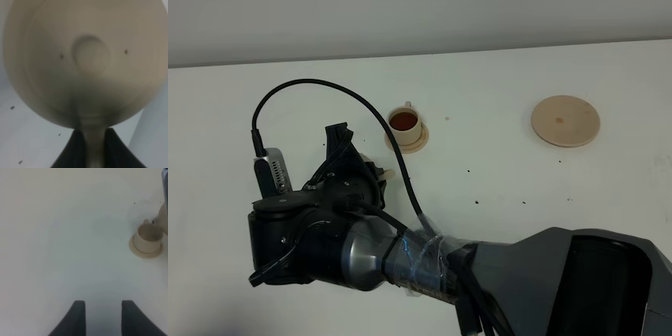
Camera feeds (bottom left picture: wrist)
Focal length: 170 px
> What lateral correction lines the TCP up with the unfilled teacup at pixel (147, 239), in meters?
To line the gripper up with the unfilled teacup at pixel (147, 239), it needs to move 0.115 meters right.
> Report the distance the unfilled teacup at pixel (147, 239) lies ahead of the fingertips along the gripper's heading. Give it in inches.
The approach-axis offset between the TCP and the unfilled teacup at pixel (147, 239) is 11.1 inches.
